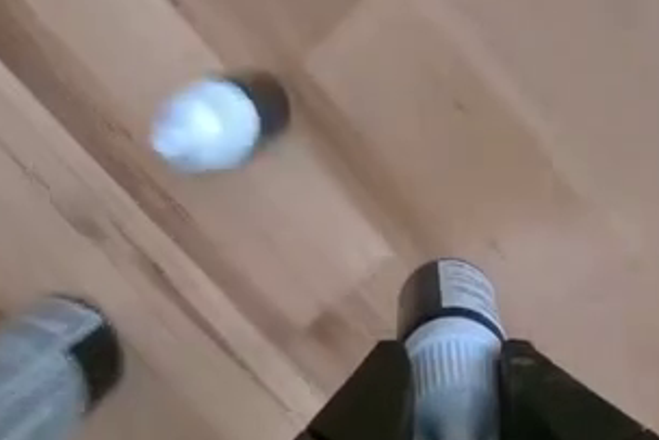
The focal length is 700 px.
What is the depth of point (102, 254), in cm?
19.2
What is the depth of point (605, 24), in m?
0.15
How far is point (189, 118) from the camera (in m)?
0.13
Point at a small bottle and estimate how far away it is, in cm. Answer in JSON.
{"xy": [222, 115], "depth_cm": 13.6}
